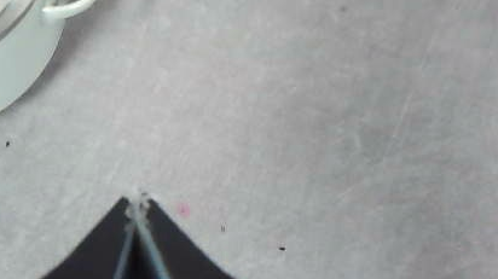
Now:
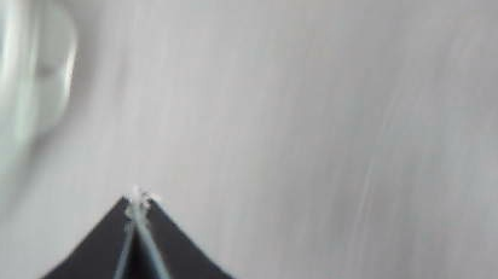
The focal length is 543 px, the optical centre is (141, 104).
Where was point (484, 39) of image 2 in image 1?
out of view
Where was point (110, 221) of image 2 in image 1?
on the gripper
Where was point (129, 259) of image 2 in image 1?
on the gripper
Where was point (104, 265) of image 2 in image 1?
on the gripper
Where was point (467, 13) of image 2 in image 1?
out of view
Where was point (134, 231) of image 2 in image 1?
on the gripper
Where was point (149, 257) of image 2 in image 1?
on the gripper
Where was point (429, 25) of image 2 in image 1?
out of view
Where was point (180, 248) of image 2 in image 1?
on the gripper
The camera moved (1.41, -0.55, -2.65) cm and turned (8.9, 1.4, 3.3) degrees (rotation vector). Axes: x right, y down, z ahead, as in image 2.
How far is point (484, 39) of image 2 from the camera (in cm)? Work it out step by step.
Match in image 1: out of view, so can't triangulate
Depth: about 63.4 cm
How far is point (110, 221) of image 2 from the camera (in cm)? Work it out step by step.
Match in image 1: it moves with the camera, so can't triangulate
Depth: about 11.1 cm
